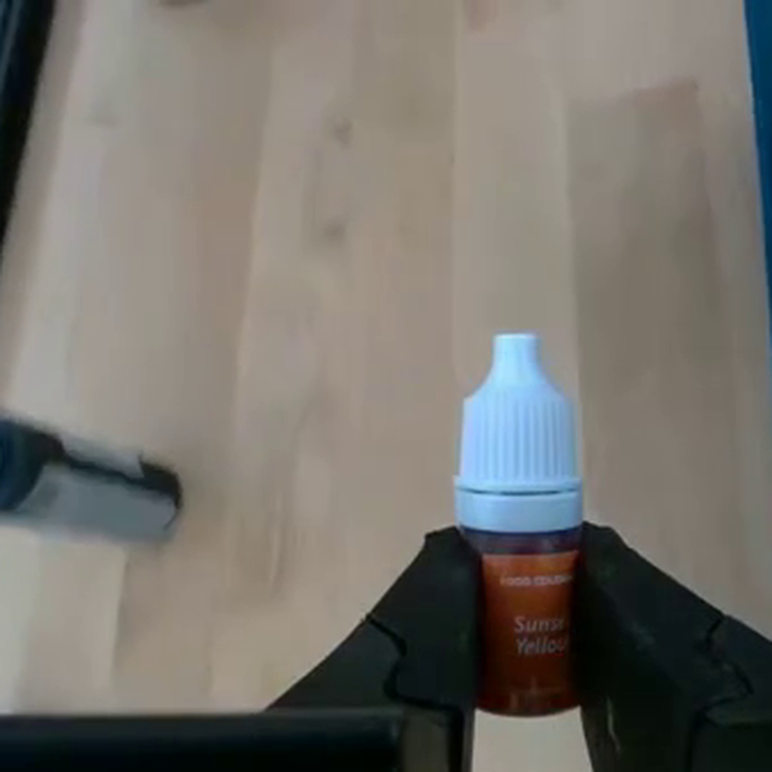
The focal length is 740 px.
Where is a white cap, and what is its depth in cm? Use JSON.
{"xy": [519, 435], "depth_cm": 9.4}
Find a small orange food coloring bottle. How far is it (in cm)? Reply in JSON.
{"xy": [519, 599], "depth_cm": 9.2}
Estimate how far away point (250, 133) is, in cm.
34.0
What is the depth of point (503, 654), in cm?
9.2
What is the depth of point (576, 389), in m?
0.249
